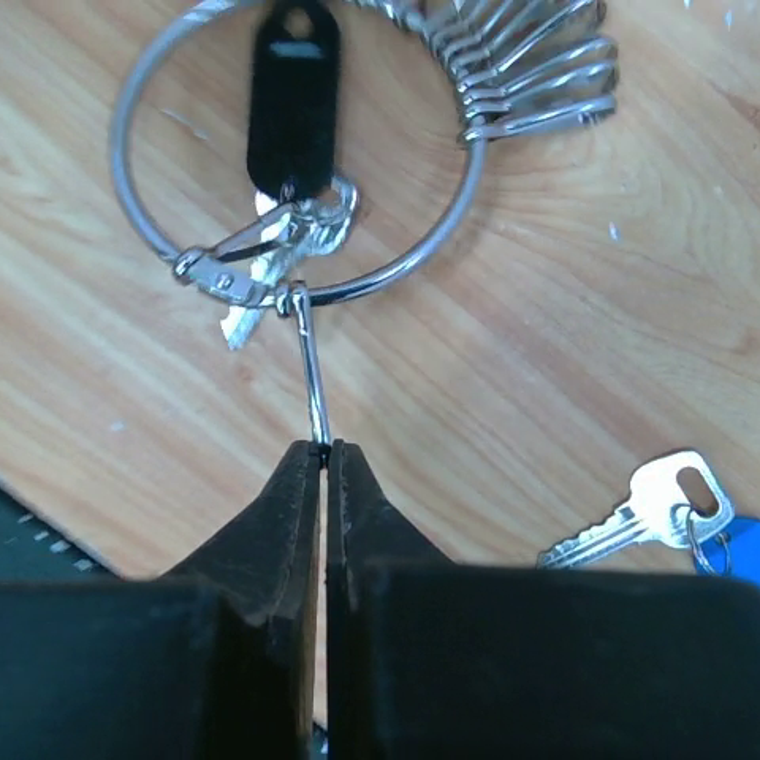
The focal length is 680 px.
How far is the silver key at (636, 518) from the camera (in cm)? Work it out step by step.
Physical size ≈ 5.0 cm
Edge pixels: (538, 561), (717, 484)
Size in the image = √((717 − 538)² + (561 − 484)²) = 195 px
Depth = focal length × physical size / size in the image = 680 × 5.0 / 195 = 17.4 cm
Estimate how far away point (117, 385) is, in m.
0.192
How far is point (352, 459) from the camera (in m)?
0.130
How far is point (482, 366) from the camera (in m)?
0.177
